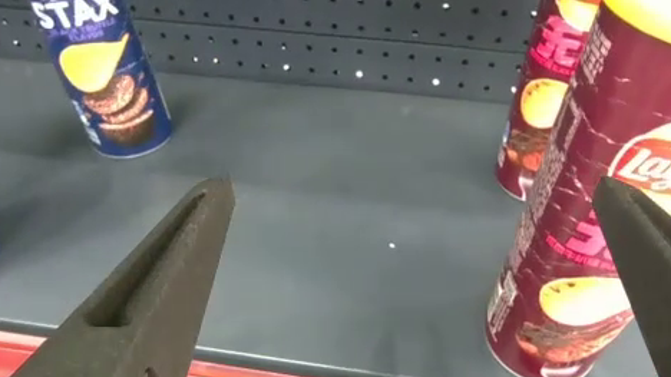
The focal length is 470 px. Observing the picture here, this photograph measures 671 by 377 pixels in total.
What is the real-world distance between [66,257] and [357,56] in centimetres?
28.9

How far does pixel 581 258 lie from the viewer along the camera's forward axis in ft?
0.559

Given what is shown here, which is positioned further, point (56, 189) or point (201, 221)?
point (56, 189)

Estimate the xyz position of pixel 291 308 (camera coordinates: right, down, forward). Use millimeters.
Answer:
(-26, 73, 284)

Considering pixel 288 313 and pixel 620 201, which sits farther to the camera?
pixel 288 313

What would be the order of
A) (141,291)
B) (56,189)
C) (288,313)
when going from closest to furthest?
(141,291), (288,313), (56,189)

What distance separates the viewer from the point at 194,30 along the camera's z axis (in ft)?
1.534

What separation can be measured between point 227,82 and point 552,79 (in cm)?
31.7

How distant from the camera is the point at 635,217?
0.098 meters

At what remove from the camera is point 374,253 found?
0.314 meters

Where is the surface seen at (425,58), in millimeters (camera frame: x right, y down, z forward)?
(83, -120, 434)

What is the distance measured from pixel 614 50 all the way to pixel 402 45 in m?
0.316

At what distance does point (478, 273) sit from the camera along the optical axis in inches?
11.70

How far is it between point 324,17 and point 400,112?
10.9 cm

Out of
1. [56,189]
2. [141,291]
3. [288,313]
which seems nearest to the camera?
[141,291]

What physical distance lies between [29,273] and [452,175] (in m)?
0.299

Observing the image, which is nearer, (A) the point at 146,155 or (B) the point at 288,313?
(B) the point at 288,313

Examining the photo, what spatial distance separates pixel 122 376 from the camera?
0.234 feet

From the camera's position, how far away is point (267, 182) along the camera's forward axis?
14.57 inches

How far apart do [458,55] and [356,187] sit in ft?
0.543

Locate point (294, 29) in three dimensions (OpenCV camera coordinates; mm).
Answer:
(-37, -147, 446)

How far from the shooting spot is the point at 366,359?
25.7 centimetres

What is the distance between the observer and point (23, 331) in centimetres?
28.3
